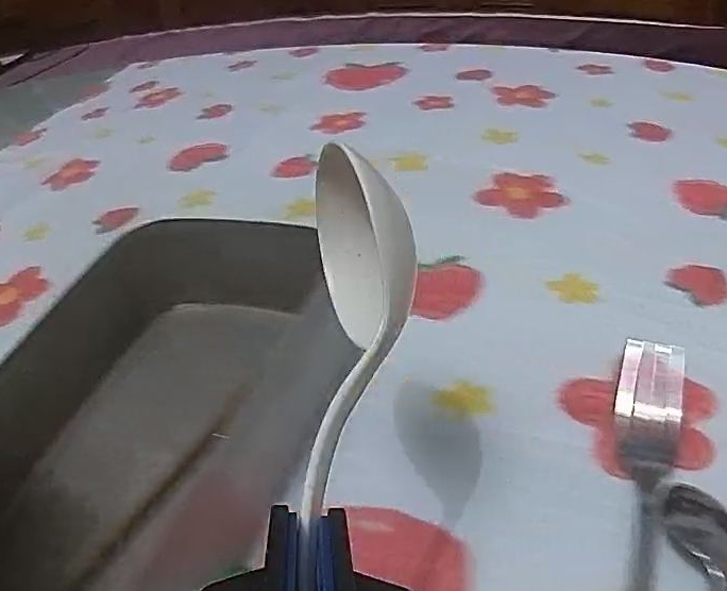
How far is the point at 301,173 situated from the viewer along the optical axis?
457 millimetres

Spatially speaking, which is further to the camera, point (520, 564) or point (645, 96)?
point (645, 96)

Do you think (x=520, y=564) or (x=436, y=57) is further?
(x=436, y=57)

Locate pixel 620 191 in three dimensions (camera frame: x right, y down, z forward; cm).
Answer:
(16.2, -6.8, 38.9)

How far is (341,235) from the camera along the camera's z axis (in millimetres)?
177

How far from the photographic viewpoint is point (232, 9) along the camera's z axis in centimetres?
142.0

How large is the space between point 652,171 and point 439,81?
0.234 m

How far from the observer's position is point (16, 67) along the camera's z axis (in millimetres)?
1581

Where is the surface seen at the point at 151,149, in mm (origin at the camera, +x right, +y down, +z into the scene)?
(-184, -132, 549)

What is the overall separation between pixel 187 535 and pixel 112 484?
0.294ft

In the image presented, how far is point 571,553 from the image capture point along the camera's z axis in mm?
208

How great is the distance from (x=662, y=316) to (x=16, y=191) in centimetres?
53.0

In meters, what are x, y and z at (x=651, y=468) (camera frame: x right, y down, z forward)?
(0.112, 0.063, 0.229)

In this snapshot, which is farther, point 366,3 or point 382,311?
point 366,3

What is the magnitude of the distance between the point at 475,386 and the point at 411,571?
9.2 cm

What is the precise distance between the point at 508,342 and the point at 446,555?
11.3 centimetres

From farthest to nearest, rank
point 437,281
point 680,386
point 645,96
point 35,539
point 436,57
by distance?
point 436,57
point 645,96
point 437,281
point 680,386
point 35,539

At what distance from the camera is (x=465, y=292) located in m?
0.328

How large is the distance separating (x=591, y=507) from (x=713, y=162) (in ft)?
1.006

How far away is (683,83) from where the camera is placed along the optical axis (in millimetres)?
532

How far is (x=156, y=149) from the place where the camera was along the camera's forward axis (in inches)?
21.50

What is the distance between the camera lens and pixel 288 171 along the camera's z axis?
0.464 meters

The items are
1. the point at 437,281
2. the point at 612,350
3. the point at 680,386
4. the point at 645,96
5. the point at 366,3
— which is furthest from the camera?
the point at 366,3
